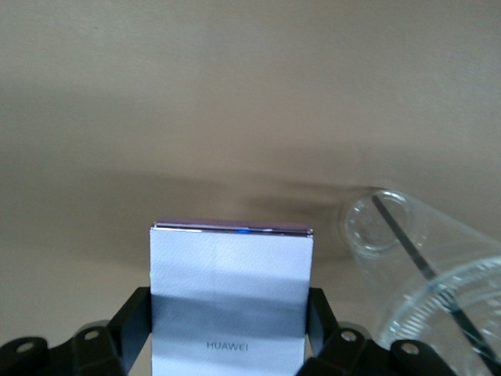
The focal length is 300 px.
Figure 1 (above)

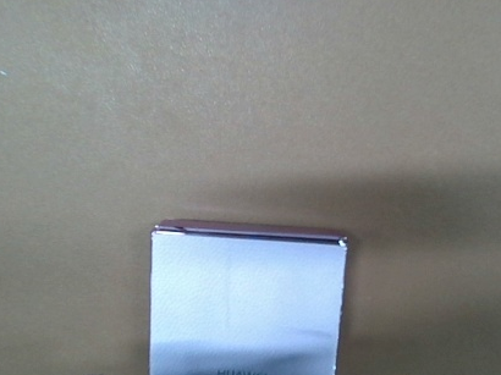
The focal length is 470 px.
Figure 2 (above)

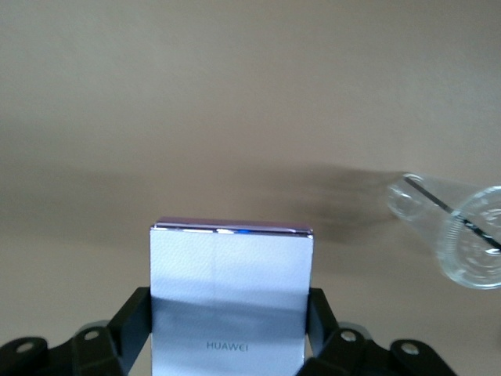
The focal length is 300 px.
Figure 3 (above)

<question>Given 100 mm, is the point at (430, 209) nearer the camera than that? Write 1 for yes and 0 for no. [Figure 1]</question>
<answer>0</answer>
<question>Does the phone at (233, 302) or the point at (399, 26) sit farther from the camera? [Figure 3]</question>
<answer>Of the phone at (233, 302) and the point at (399, 26), the camera is farther from the point at (399, 26).</answer>
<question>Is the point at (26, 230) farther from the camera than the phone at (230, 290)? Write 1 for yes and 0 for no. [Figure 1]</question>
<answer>1</answer>
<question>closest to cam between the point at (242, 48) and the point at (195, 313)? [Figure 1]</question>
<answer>Of the two, the point at (242, 48) and the point at (195, 313), the one nearest the camera is the point at (195, 313).</answer>
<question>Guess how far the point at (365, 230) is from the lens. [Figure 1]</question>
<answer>The point at (365, 230) sits 263 mm from the camera.</answer>
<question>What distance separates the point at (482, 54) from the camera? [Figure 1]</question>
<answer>The point at (482, 54) appears at a camera distance of 218 mm.</answer>
